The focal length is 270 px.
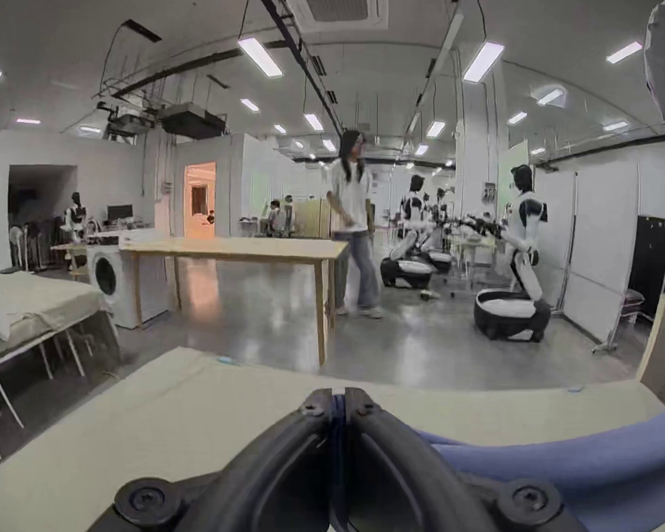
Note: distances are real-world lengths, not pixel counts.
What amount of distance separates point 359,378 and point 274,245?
106.4 centimetres

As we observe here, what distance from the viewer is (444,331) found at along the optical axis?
220.6 centimetres

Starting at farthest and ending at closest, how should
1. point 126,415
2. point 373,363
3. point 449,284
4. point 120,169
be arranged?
point 120,169 > point 449,284 > point 373,363 > point 126,415

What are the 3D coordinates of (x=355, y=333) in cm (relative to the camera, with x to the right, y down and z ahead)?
(20.0, 57.8, 222.6)

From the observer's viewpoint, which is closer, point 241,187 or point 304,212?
point 241,187

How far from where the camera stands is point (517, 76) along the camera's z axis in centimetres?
449.8

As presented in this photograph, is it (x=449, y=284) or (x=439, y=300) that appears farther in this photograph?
(x=449, y=284)

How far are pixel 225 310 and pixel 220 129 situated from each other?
5576 millimetres

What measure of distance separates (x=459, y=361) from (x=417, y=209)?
2.12 m

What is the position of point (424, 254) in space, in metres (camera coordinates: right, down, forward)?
(1.553, -0.204, 4.316)

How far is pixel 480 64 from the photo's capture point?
280.7cm

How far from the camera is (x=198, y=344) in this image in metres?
1.83

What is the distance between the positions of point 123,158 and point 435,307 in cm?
793.3

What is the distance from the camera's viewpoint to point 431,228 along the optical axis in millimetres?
3429

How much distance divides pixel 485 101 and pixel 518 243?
4.68 meters

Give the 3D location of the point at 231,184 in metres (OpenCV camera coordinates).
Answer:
(-2.619, -2.113, 6.408)

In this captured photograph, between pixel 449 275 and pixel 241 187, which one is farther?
pixel 241 187

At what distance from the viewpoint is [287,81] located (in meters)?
6.22

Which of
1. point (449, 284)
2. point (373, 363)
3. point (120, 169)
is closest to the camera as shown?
point (373, 363)

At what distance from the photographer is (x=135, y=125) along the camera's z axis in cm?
502.3

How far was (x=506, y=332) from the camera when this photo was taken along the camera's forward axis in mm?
1923

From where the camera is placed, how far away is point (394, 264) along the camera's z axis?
3.48m

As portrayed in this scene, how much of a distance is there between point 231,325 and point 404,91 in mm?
7719
